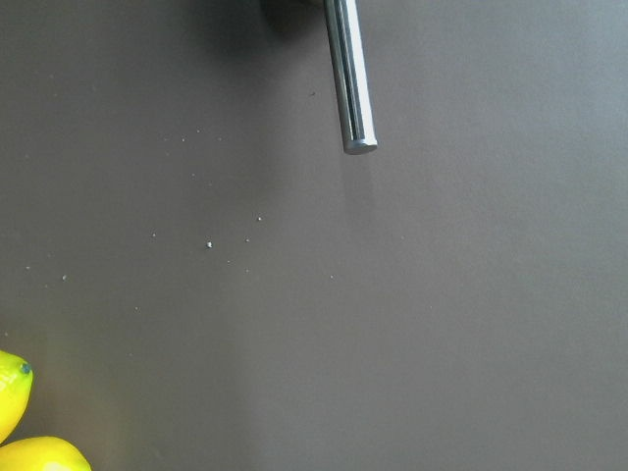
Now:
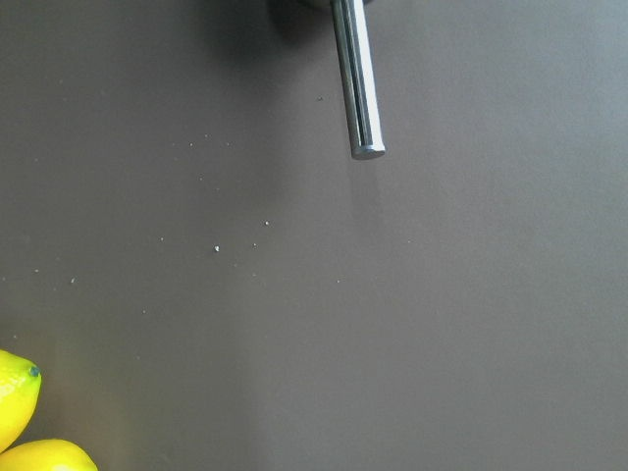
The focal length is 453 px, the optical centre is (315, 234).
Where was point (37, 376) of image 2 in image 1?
[29, 373]
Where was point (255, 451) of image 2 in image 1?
[249, 448]
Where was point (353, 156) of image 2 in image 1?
[346, 151]
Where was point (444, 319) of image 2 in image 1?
[438, 314]
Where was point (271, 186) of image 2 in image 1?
[264, 182]
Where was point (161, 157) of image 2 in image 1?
[153, 152]
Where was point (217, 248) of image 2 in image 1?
[210, 244]
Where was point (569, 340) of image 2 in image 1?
[562, 335]
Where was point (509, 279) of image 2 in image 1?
[502, 273]
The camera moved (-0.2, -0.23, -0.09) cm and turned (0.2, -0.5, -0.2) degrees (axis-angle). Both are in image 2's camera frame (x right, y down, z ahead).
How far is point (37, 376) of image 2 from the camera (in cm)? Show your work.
Match in image 1: (29, 373)
Lens distortion: small
Without the rotation = (29, 373) rotated by (-0.2, 0.5, 0.2) degrees = (34, 373)
Parallax in x = 34 − 37 = -3 px, too small to triangulate
Depth ≈ 27.6 cm
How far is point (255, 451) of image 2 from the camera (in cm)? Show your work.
Match in image 1: (249, 448)
Lens distortion: small
Without the rotation = (249, 448) rotated by (-0.2, 0.5, 0.2) degrees = (252, 449)
Parallax in x = 252 − 255 = -3 px, too small to triangulate
Depth ≈ 30.2 cm
